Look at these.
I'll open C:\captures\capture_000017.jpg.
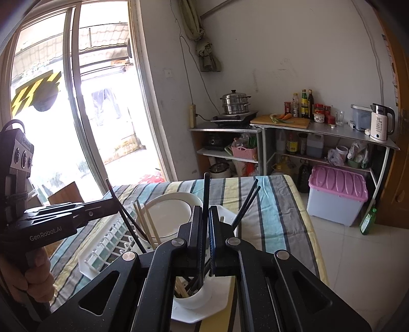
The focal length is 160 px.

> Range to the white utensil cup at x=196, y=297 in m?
0.17
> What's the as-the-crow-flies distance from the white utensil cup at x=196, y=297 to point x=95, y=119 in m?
3.01
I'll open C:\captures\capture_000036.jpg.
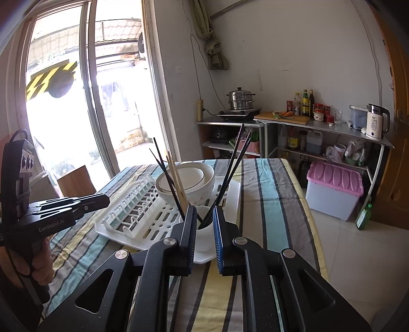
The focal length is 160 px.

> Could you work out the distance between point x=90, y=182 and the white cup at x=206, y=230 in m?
1.18
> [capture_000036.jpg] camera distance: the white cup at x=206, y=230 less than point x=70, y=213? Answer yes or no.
No.
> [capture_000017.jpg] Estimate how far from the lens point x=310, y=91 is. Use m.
0.98
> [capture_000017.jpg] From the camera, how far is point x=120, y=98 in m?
2.50
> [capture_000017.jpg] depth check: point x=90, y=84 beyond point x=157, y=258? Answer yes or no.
Yes.
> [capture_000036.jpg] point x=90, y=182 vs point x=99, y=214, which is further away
point x=90, y=182
